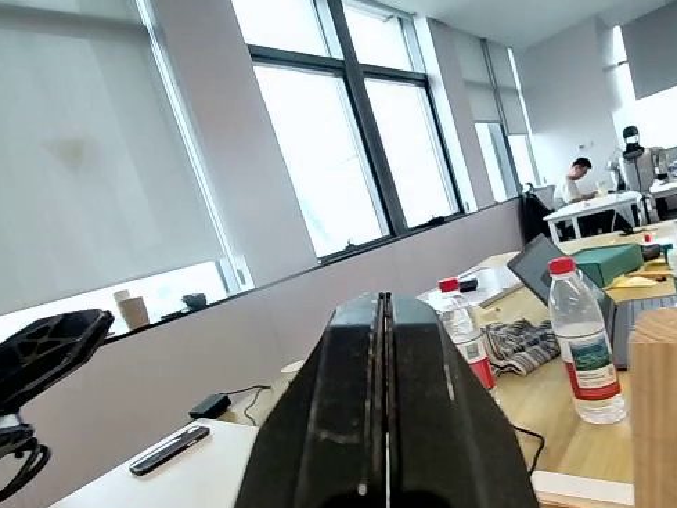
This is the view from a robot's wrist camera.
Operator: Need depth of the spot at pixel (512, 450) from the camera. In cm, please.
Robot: about 5.6 cm
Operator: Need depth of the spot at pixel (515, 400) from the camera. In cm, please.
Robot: about 64.3 cm
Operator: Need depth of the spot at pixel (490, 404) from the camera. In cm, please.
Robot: about 6.1 cm
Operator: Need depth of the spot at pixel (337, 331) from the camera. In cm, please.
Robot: about 7.4 cm
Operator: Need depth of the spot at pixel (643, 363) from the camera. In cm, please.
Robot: about 9.7 cm
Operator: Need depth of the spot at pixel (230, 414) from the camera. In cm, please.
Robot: about 107.4 cm
